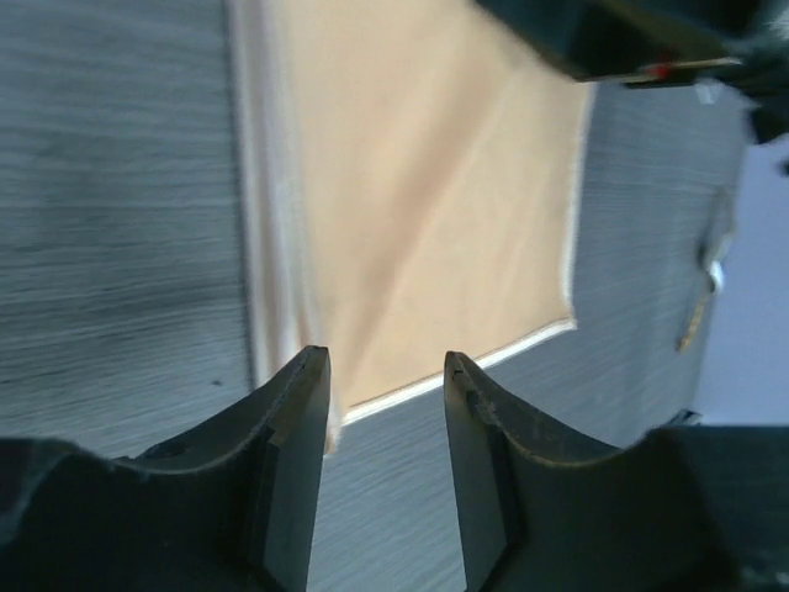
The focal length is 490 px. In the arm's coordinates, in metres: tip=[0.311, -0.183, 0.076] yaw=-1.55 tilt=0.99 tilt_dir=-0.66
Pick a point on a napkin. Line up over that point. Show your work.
Napkin: pixel (419, 185)
Spot straight below the gripper: (285, 326)
Gap right in the picture: about 0.070 m
Gap up in the picture: about 0.057 m
Picture right, in the arm's axes = (cos(yaw), sin(yaw)) = (cos(-1.55), sin(-1.55)) = (0.021, -1.000)
Picture up, in the arm's axes = (-sin(yaw), cos(yaw)) = (1.000, 0.021)
Move = gap right * picture right + gap up * picture up = 0.070 * (0.021, -1.000) + 0.057 * (1.000, 0.021) = (0.058, -0.069) m
Target = tip + move = (0.311, -0.183) + (0.058, -0.069) = (0.369, -0.252) m
Length of the move = sqrt(0.058^2 + (-0.069)^2) = 0.090 m
Lined up already (within 0.02 m)? 0.090 >= 0.02, so no
